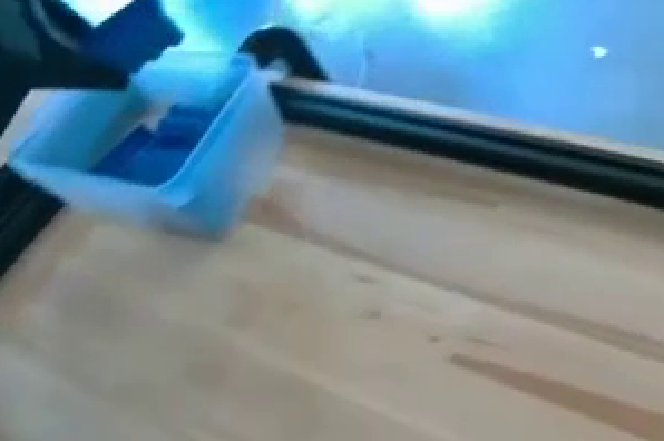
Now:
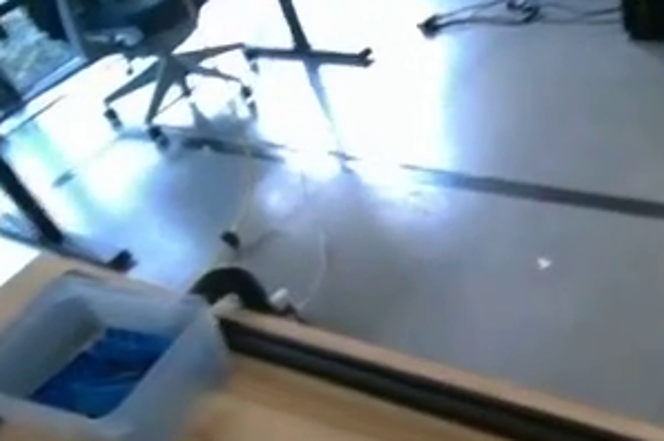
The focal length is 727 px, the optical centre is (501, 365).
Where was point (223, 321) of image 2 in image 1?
[275, 88]
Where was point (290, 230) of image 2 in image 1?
[327, 26]
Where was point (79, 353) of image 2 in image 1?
[133, 127]
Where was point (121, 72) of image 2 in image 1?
out of view
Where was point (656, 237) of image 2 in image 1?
out of view
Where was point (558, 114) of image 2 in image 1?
out of view
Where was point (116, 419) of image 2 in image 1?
[179, 185]
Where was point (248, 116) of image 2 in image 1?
out of view
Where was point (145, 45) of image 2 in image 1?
out of view
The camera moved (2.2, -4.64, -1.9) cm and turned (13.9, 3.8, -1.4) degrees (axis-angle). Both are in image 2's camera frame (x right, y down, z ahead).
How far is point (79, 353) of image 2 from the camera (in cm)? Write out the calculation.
In image 1: (133, 127)
Lens distortion: small
Corrected for the turn = (133, 127) rotated by (-13.9, -3.8, 1.4) degrees = (94, 297)
Shift in y = 297 - 353 = -56 px
Pixels from centre = 297 - 365 = -68 px
Depth = (focal length × move down - pixels from centre × move ahead) / shift = (727 × (-4.64) - (-68) × (-1.9)) / (-56) = (-3373.28 - 129.2) / (-56) = -3502.48 / (-56) = 62.5 cm
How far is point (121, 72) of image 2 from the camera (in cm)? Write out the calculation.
In image 1: out of view, so can't triangulate
Depth by eye ≈ 325.6 cm
